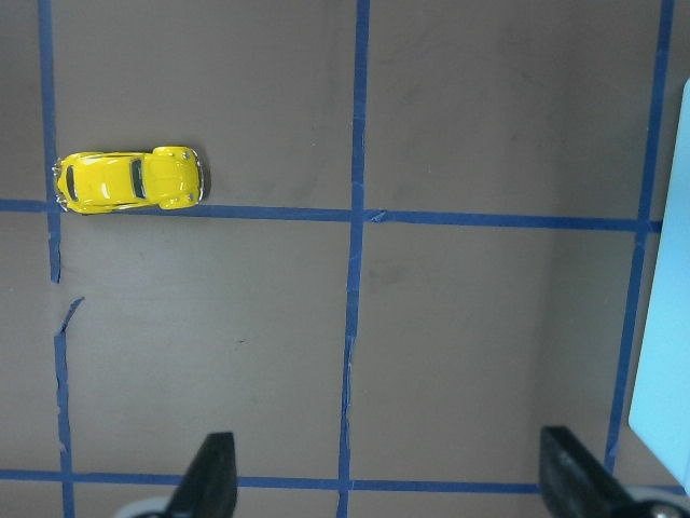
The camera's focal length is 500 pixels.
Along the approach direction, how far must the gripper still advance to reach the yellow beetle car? 21.7 cm.
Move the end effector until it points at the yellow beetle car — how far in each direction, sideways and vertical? 19.5 cm left, 9.0 cm up.
